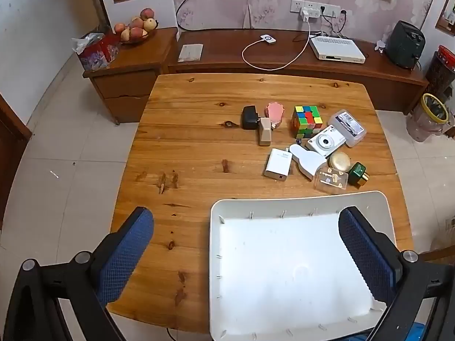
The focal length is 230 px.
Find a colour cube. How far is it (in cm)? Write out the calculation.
Pixel: (307, 122)
Endpoints: (308, 106), (308, 138)
Size in pixels = 138 - 106 = 32 px
Physical size ≈ 7.1 cm
Depth = focal length · physical size / size in pixels = 230 · 7.1 / 32 = 51.0 cm
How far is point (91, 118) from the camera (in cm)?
135.4
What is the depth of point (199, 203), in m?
0.415
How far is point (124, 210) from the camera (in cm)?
39.7
